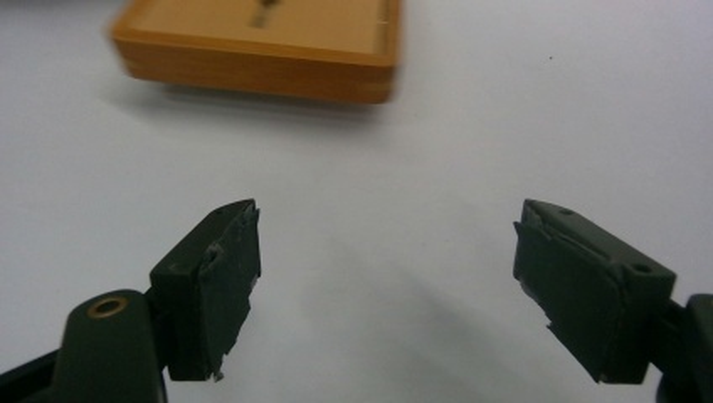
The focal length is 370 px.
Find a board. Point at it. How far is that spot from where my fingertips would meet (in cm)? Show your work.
Where the fingertips would meet: pixel (384, 222), depth ≈ 11.2 cm
Board: pixel (259, 51), depth ≈ 15.1 cm
Ahead = object depth − fingertip depth = 15.1 − 11.2 = 3.9 cm
Right of the fingertips ≈ -4.9 cm
Down from the fingertips ≈ -6.9 cm
Straight-line distance = √(ahead² + right² + down²) = √(3.9² + (-4.9)² + (-6.9)²) = 9.3 cm
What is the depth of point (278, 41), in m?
0.172
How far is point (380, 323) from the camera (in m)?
0.123
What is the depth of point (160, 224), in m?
0.138
